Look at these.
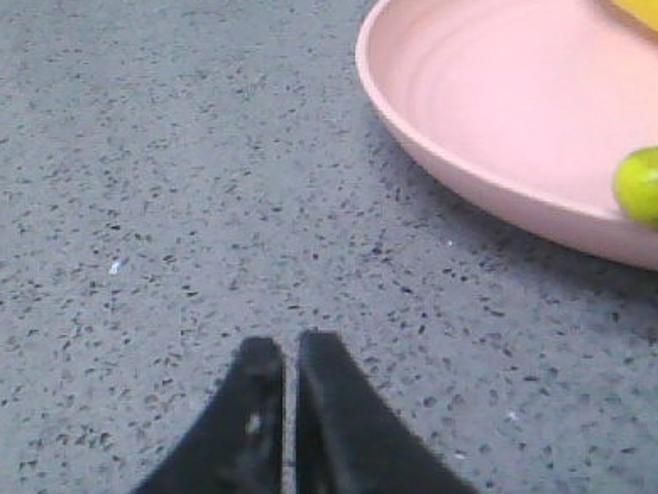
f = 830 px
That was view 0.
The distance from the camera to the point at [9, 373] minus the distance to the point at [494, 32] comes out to -10.6 cm.
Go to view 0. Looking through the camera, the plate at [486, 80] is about 27.6 cm away.
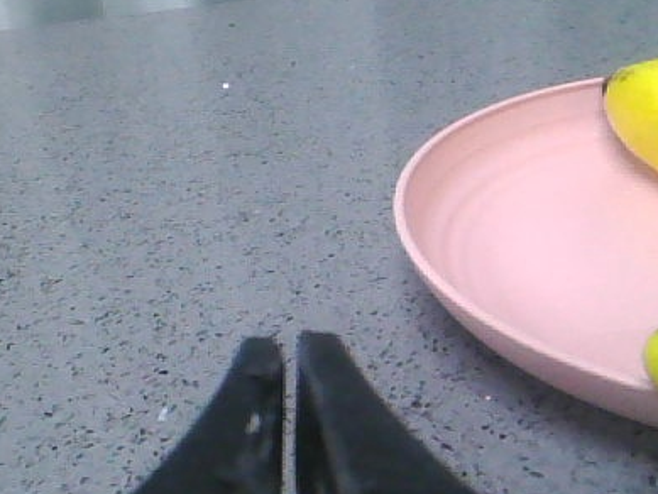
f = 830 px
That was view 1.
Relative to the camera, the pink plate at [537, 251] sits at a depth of 28.3 cm.
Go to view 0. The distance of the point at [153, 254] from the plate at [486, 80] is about 12.7 cm.
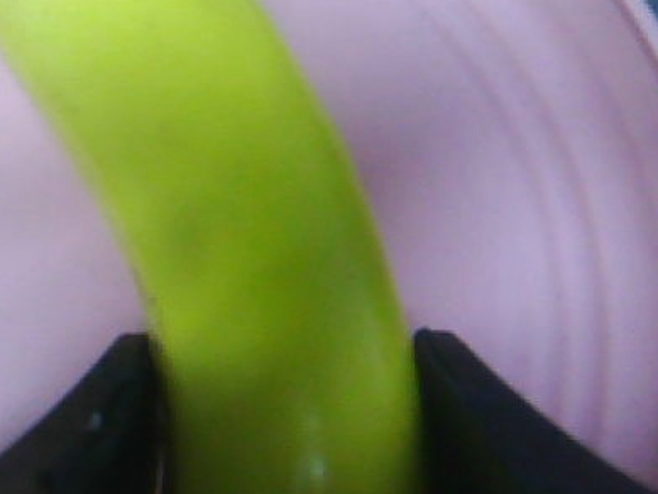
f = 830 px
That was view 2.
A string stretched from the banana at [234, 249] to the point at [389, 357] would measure 2.4 cm.
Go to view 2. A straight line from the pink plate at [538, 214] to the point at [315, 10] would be 5.3 cm long.
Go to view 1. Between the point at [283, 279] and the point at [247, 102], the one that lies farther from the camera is the point at [247, 102].
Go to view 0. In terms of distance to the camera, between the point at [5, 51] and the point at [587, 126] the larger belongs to the point at [5, 51].
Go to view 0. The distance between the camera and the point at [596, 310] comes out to 19.5 cm.
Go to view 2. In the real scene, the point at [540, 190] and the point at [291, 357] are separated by 6.4 cm, point to point.
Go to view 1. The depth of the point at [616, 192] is 31.2 cm.
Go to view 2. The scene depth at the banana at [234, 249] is 10.3 cm.
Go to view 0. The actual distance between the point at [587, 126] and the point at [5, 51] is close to 23.6 cm.
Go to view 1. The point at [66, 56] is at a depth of 55.9 cm.
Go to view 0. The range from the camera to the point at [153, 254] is 22.2 cm.
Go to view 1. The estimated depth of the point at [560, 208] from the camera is 30.5 cm.
